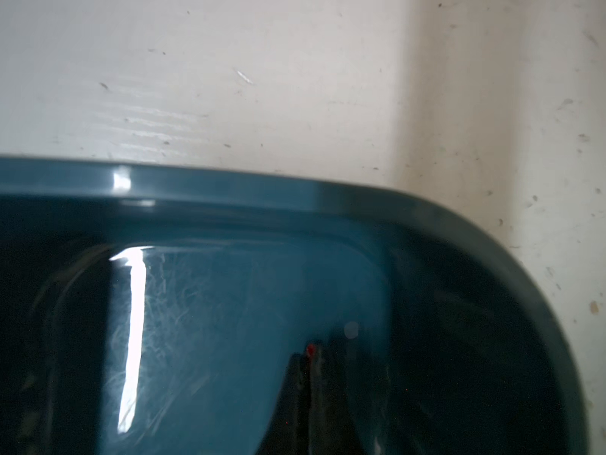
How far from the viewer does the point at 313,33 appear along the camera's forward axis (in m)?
0.11

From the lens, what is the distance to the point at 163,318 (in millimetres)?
95

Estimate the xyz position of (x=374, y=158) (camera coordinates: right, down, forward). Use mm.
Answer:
(32, -28, 111)

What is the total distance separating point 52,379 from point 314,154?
0.402ft

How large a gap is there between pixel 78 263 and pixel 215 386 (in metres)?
0.06

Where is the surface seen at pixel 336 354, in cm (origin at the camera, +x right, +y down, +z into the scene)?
(1.4, 4.8, 10.4)

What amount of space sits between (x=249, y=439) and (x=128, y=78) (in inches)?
5.48

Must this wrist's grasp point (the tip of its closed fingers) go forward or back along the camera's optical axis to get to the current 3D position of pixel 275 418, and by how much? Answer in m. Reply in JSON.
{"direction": "back", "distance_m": 0.026}

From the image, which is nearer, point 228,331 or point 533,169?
point 228,331

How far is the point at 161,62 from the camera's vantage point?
9.9cm

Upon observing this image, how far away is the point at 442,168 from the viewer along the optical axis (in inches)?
4.55

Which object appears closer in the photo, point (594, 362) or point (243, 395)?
point (243, 395)

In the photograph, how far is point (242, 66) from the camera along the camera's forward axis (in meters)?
0.10

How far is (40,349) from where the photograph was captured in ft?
0.29

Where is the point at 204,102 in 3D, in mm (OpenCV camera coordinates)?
(-39, -47, 102)

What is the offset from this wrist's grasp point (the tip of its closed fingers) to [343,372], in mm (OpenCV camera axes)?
(15, 6, 9)

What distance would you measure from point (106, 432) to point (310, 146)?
12.6 cm

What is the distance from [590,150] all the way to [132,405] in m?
0.23

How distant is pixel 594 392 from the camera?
0.13 metres

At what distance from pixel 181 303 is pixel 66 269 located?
0.04m

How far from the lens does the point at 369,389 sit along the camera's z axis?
0.11m

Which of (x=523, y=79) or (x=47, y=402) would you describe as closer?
(x=47, y=402)

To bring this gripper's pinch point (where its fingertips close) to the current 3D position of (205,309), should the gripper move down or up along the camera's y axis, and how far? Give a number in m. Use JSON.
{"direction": "up", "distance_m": 0.020}

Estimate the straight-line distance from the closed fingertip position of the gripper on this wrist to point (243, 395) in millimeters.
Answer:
27

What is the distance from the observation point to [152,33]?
0.10 metres
